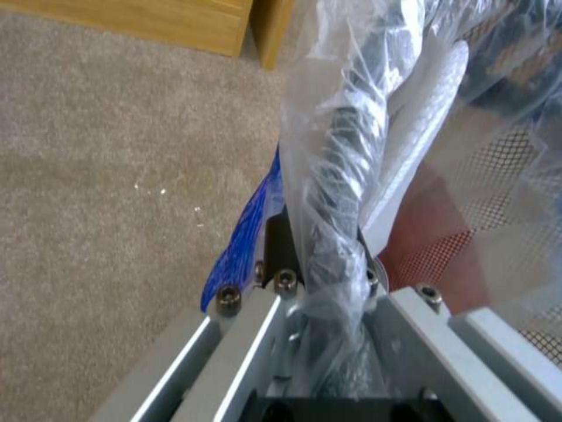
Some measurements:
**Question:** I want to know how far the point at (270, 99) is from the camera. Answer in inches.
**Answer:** Estimated at 24.7 in.

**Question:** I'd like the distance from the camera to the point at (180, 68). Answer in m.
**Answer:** I'd say 0.570 m.

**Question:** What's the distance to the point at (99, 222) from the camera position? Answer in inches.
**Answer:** Around 15.3 in.

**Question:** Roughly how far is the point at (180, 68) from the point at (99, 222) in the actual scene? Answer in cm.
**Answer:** 29.3 cm

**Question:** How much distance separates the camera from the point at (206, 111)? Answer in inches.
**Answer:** 21.6 in, roughly.

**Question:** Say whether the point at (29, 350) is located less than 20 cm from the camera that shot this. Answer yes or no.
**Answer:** No

